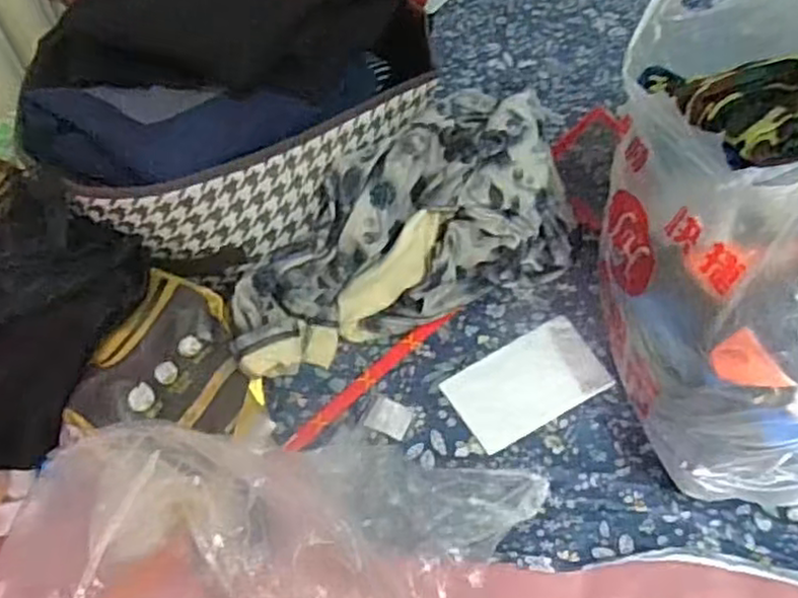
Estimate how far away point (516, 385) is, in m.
0.660
